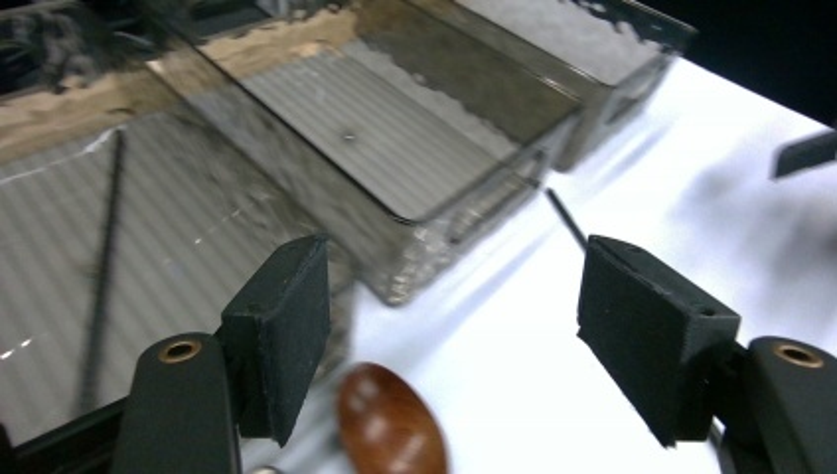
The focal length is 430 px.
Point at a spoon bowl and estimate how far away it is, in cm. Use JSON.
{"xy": [389, 423], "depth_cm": 19.0}
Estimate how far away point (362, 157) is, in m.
0.314
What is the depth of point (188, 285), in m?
0.233
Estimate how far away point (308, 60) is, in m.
0.380
